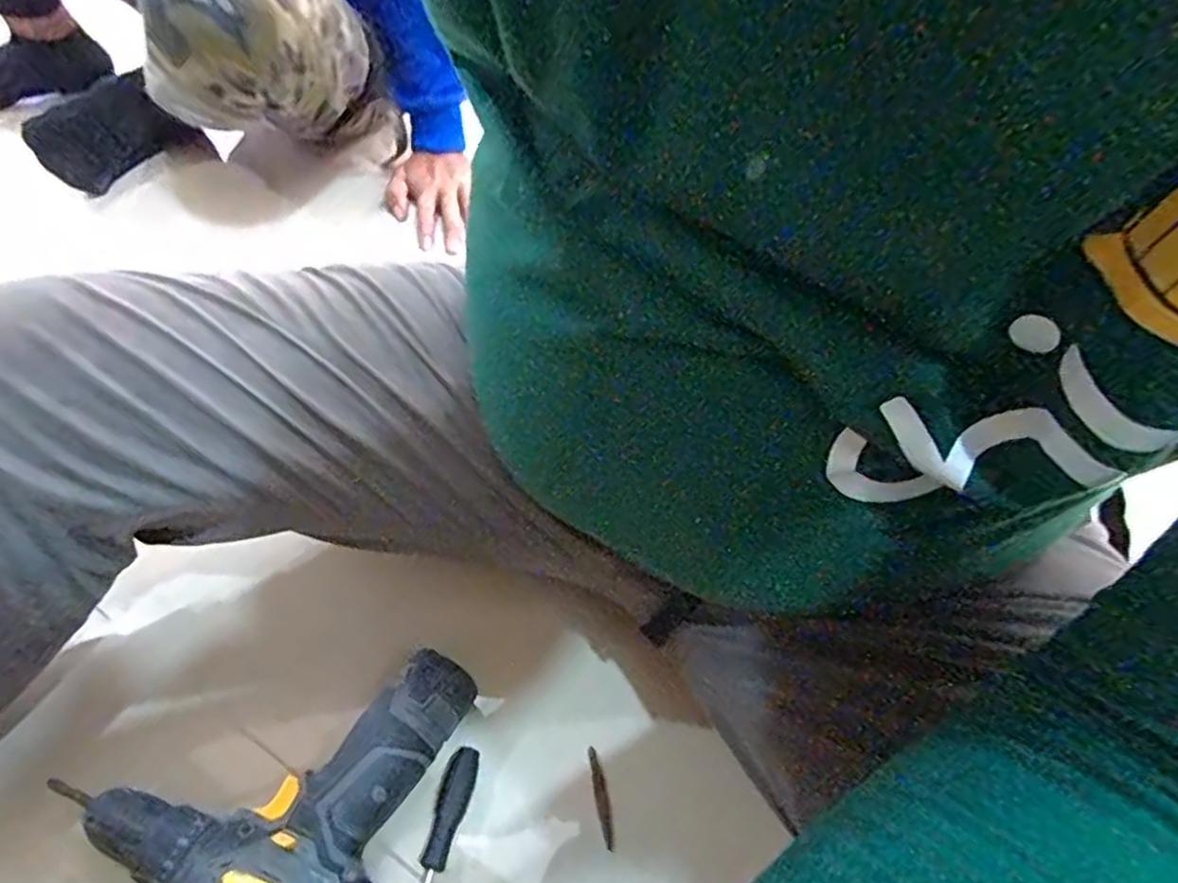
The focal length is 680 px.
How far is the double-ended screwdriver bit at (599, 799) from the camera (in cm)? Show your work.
Edge pixels: (591, 746), (612, 853)
Physical size ≈ 6.9 cm
Size in the image = sqrt((612 - 591)^2 + (853 - 746)^2) = 109 px
Depth = focal length * physical size / size in the image = 680 * 6.9 / 109 = 43.0 cm
